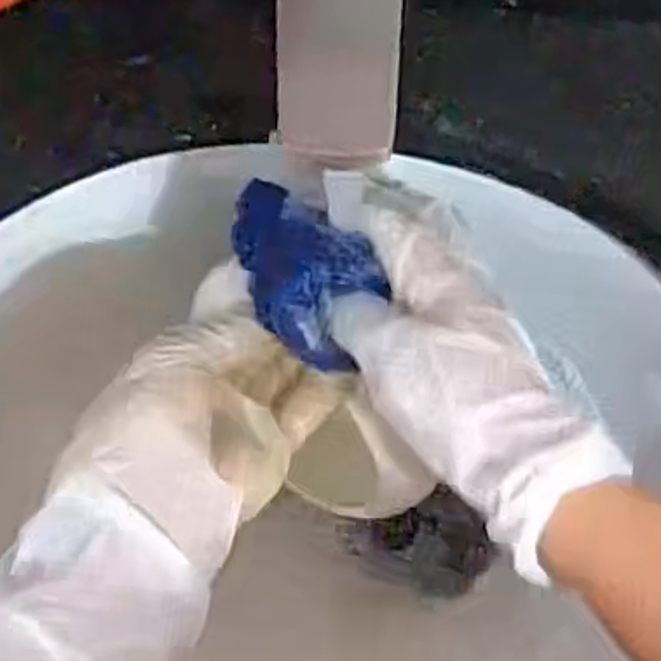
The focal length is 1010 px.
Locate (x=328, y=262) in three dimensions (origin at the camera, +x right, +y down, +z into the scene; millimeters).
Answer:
(0, -23, 370)

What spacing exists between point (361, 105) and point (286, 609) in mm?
271

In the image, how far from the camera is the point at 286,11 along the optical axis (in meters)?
0.305

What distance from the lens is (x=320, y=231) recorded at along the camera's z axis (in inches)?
14.63

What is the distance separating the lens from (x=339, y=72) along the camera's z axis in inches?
11.80

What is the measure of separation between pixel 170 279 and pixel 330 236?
0.575 ft

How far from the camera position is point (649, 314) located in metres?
0.480

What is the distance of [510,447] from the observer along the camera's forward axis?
322mm

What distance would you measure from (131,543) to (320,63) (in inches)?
6.11

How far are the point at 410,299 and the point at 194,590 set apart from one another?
12.5 centimetres

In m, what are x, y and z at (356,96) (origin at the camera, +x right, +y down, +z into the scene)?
(0.008, -0.064, 0.300)

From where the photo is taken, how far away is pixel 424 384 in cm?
33.3

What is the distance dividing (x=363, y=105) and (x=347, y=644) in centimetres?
28.4

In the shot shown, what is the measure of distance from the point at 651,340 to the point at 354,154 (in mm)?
239

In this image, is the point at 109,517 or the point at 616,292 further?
the point at 616,292

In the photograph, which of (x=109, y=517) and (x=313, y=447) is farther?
(x=313, y=447)

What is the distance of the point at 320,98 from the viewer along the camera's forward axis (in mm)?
300

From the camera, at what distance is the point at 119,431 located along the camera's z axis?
343 millimetres

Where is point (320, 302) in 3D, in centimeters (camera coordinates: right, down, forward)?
(-0.3, -0.9, 36.9)

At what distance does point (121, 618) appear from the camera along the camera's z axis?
0.312 metres
